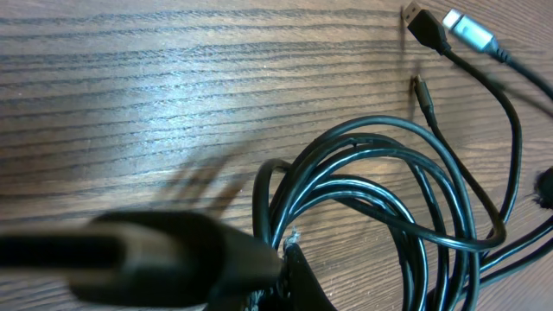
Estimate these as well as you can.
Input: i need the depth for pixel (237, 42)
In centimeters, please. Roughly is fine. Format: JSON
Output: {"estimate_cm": 15}
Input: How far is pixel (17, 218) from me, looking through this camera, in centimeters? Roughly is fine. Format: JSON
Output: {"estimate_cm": 11}
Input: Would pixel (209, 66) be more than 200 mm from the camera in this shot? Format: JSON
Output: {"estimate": false}
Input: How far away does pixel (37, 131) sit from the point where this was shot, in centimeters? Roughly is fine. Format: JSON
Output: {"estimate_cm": 11}
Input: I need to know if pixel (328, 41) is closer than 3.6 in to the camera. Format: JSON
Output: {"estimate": false}
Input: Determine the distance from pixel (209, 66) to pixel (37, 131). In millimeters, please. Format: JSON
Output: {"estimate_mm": 77}
